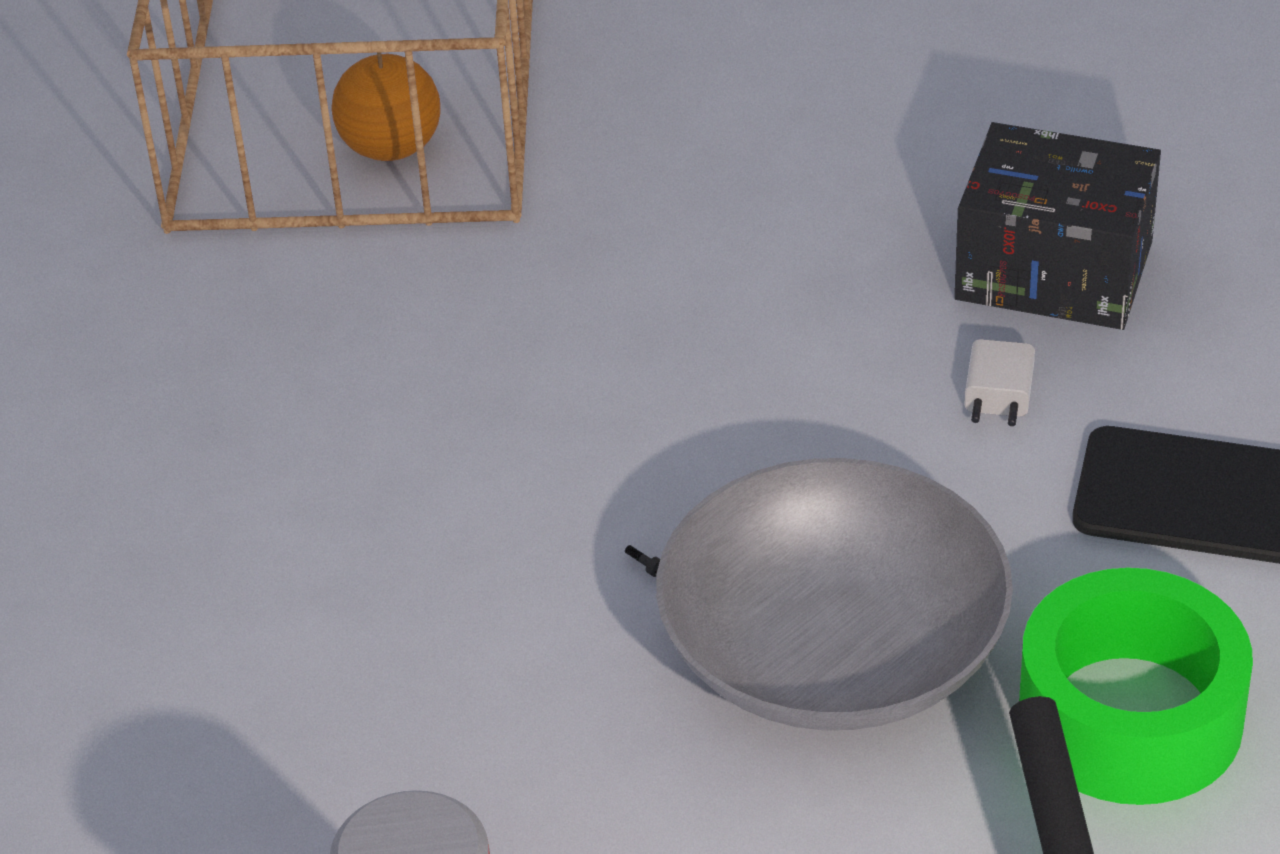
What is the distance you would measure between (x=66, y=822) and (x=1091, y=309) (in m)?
0.609

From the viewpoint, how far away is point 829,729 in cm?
140.3

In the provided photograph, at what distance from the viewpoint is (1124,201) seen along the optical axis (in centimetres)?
161.1

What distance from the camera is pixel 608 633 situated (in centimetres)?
149.2

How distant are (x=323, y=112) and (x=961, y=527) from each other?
1.450 ft

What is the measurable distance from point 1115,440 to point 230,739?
479mm

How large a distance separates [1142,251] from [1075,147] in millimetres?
68

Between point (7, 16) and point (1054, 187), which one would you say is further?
point (7, 16)

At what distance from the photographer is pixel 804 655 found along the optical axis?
57.90 inches

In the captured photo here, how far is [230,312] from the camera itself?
5.511 ft

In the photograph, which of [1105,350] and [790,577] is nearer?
[790,577]

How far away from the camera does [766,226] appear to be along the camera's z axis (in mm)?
1713

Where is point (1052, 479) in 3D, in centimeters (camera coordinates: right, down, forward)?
(21.3, 2.7, 155.6)

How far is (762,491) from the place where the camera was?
1.508m

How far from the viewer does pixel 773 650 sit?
4.836 ft

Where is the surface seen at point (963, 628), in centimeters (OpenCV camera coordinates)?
(15.7, 9.8, 146.3)
